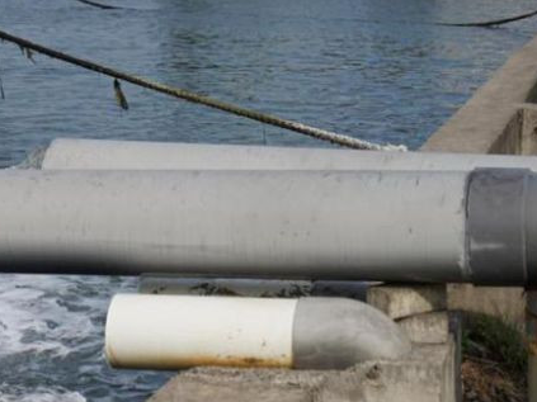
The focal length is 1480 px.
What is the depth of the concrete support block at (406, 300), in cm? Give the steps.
Edge pixels: (366, 301), (446, 301)
Real span ≈ 23.3 cm
Span in pixels = 446 - 366 = 80 px
Distance = focal length * real span / span in pixels = 1480 * 23.3 / 80 = 431.1 cm
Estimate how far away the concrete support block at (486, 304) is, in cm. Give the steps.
Edge pixels: (446, 303), (525, 308)
Real span ≈ 33.3 cm
Span in pixels = sqrt((525 - 446)^2 + (308 - 303)^2) = 79 px
Distance = focal length * real span / span in pixels = 1480 * 33.3 / 79 = 623.8 cm
